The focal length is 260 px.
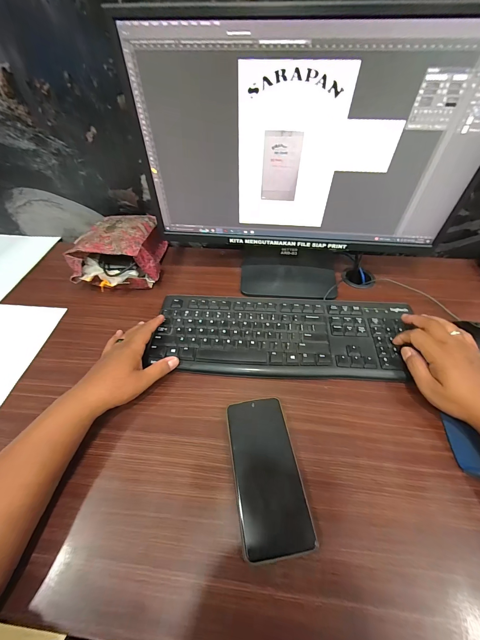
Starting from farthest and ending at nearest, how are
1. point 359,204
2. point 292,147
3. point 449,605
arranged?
point 359,204 → point 292,147 → point 449,605

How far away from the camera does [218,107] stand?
1.141 feet

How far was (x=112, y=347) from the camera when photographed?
40.4cm

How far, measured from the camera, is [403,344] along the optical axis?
38.7cm

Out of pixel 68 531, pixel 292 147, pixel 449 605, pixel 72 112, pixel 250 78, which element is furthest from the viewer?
pixel 72 112

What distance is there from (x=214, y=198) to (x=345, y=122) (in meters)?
0.213

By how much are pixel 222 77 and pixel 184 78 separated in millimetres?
50

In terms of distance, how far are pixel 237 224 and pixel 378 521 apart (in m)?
0.460

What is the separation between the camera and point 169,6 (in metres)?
0.300

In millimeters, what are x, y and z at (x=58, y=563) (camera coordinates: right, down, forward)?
(-188, 252, 270)

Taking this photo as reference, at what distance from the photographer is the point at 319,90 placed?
0.323 meters

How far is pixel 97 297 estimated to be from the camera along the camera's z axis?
1.706ft

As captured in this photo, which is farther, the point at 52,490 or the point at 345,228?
the point at 345,228

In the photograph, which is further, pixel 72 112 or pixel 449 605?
pixel 72 112

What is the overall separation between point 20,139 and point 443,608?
2.949ft

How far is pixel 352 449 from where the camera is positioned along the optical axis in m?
0.329

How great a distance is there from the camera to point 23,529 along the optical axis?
0.262 meters

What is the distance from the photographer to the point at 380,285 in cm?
54.6

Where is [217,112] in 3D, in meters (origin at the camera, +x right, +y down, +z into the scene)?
(-0.030, -0.281, 0.352)

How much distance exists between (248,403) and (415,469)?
0.707 feet

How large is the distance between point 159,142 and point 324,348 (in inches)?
15.57

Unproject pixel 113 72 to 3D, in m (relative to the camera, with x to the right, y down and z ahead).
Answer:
(-0.198, -0.386, 0.406)

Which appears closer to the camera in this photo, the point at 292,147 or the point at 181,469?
the point at 181,469
